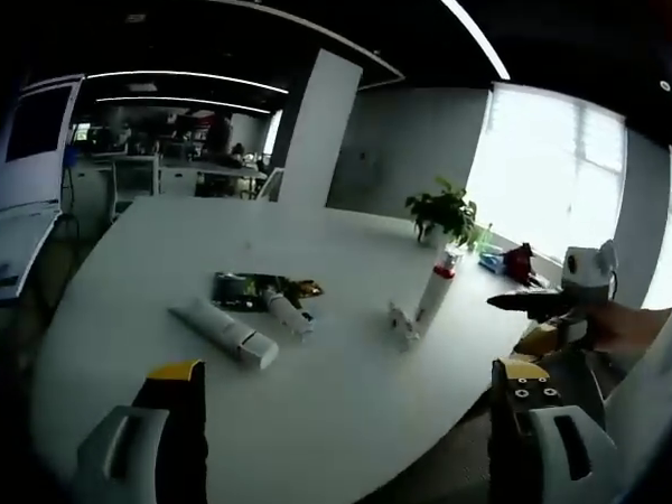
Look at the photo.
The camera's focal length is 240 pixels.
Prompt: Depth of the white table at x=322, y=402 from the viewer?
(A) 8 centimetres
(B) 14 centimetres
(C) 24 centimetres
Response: C

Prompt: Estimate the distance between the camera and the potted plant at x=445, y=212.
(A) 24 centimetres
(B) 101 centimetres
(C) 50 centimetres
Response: B

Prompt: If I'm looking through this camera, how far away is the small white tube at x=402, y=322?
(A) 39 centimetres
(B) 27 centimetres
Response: A

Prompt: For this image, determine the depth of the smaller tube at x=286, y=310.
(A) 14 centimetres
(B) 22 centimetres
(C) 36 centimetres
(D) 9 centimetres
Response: C

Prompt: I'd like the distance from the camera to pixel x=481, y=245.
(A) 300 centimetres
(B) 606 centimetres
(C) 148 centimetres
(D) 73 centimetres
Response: C

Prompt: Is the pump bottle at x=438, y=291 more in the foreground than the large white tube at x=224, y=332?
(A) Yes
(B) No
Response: B

